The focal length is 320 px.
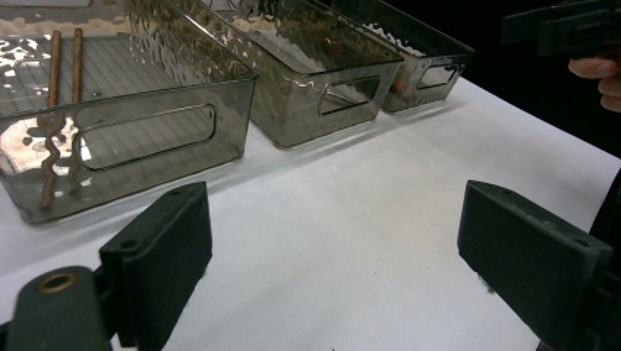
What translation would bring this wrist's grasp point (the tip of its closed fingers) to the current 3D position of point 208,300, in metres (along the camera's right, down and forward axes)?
(-0.067, 0.063, 0.064)

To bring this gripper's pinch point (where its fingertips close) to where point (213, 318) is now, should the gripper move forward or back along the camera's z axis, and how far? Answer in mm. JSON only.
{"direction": "forward", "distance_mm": 58}

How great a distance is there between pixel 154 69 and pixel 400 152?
279 millimetres

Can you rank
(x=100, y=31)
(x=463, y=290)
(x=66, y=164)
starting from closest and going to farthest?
(x=66, y=164) < (x=463, y=290) < (x=100, y=31)

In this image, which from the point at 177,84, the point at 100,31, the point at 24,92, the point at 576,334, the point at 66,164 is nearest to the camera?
the point at 576,334

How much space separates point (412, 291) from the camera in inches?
8.49

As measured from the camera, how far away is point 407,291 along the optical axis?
21.5cm

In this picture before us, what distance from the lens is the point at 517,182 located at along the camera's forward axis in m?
0.361

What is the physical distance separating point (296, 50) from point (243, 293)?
377 millimetres

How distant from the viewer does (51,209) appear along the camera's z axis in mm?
182

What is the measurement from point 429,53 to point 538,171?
0.744 feet

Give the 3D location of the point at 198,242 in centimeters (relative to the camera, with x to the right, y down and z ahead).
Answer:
(-3.0, 1.8, 8.4)

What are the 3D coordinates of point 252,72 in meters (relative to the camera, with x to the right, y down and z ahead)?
(-0.041, -0.074, 0.227)

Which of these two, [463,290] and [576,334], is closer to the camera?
[576,334]

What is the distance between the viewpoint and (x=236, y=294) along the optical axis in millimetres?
184

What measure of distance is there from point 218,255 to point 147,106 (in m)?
0.099

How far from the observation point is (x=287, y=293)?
0.633 feet

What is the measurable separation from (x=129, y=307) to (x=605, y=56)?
39.1 cm

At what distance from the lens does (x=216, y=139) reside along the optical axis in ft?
0.772

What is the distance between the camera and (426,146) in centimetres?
36.7

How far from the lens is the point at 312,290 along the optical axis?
0.199 metres

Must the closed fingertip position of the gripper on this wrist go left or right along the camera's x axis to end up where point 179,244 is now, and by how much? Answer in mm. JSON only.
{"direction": "left", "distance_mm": 40}

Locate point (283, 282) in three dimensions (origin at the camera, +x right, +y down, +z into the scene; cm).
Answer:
(-1.7, 6.6, 19.7)

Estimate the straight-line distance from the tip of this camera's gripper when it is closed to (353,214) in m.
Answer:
0.147

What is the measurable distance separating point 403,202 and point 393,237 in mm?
46

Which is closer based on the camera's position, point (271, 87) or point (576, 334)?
point (576, 334)

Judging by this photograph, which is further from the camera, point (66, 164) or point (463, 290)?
point (463, 290)
